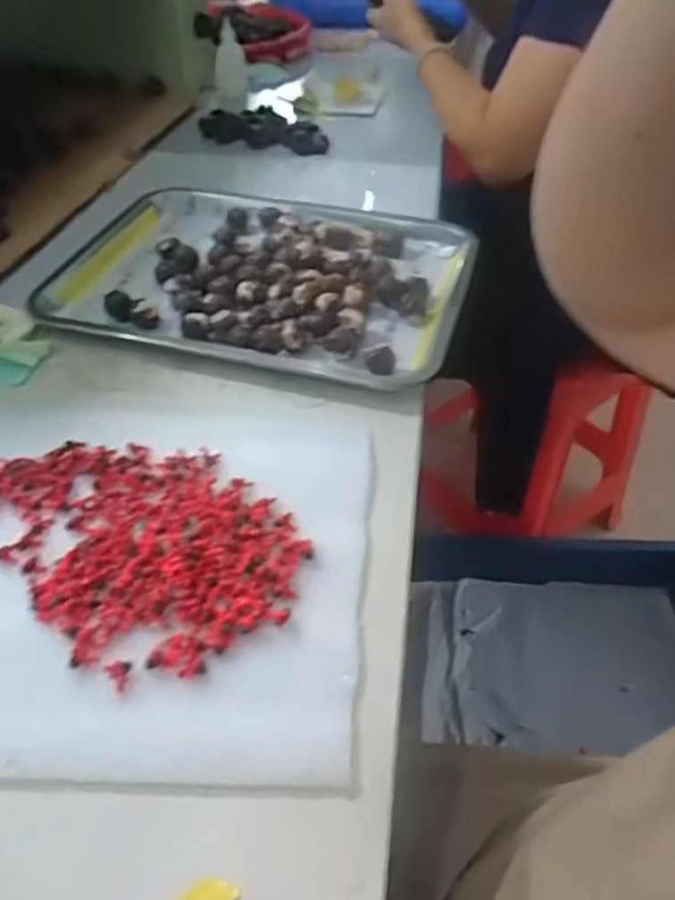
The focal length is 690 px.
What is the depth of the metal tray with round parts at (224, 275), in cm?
62.1
